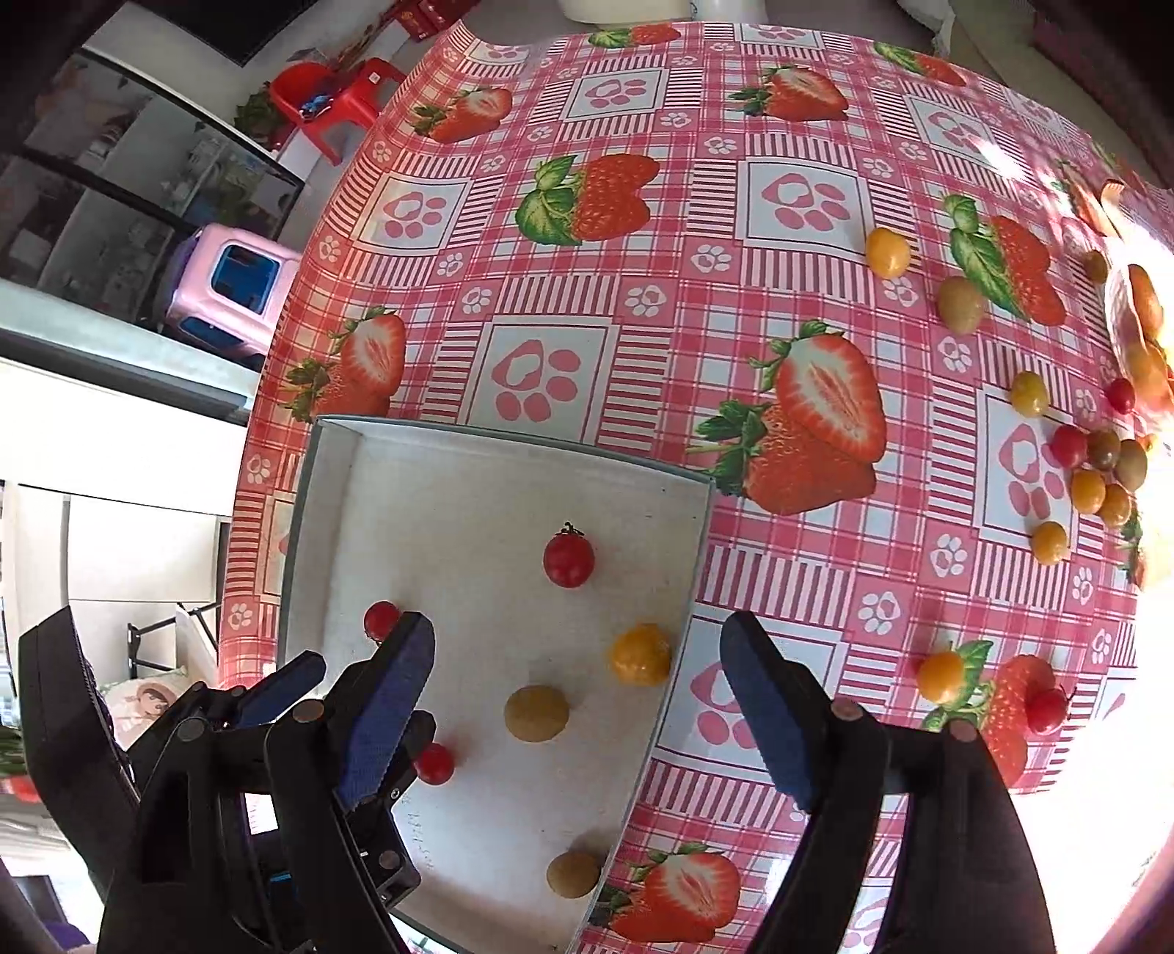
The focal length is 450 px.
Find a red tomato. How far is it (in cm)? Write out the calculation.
Position in the image: (569, 558)
Endpoints: (549, 579), (587, 541)
Size in the image = sqrt((587 - 549)**2 + (579 - 541)**2) = 54 px
Real size ~ 2.1 cm
Distance = focal length * real size / size in the image = 450 * 2.1 / 54 = 17.5 cm
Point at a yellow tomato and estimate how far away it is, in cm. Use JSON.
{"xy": [886, 249], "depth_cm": 14.2}
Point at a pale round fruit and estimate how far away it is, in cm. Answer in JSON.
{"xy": [536, 713], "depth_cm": 16.7}
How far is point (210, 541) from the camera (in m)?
1.05
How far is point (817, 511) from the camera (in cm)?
16.2
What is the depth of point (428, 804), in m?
0.20
